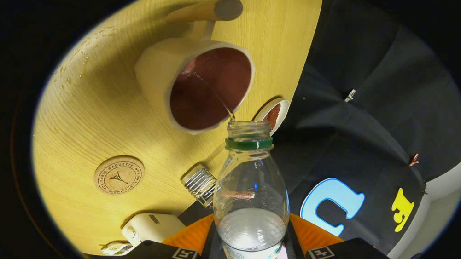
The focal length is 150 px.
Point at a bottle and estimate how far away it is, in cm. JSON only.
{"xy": [250, 203], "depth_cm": 9.6}
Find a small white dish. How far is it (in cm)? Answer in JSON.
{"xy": [278, 100], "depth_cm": 43.2}
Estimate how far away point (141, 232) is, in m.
0.207
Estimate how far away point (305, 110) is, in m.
0.778
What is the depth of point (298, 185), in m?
0.586
